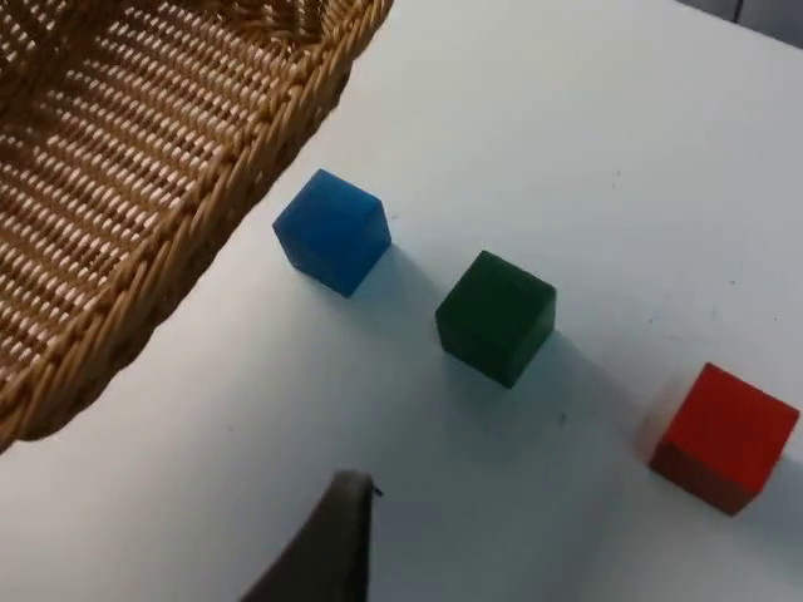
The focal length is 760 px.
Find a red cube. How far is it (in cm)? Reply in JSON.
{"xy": [727, 437], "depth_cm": 36.3}
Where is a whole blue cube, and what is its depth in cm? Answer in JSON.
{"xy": [333, 231], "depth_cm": 44.3}
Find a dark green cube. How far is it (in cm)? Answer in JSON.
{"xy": [496, 317], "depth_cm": 40.3}
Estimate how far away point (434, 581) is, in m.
0.399
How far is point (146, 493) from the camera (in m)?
0.442
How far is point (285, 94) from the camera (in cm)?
28.6
